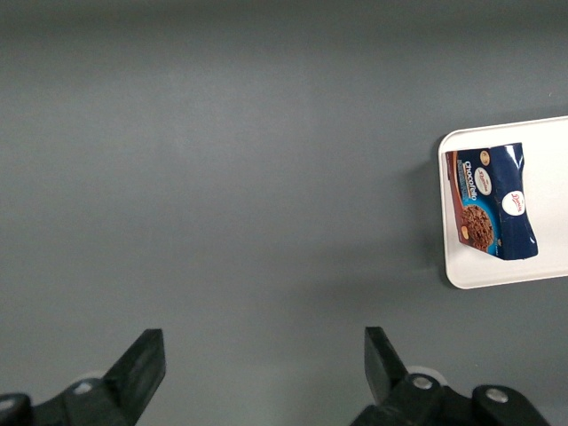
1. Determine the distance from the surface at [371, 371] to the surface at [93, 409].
Roughly 9.6cm in a straight line.
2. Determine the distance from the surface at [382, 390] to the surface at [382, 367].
Roughly 0.7cm in a straight line.
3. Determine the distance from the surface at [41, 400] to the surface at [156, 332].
Roughly 40.8cm in a straight line.
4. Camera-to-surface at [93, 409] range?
About 9.0cm from the camera.
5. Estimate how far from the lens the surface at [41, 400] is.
Looks like 41.7cm.
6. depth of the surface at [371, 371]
13.5cm or so.
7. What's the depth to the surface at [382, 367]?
It's about 11.5cm away.
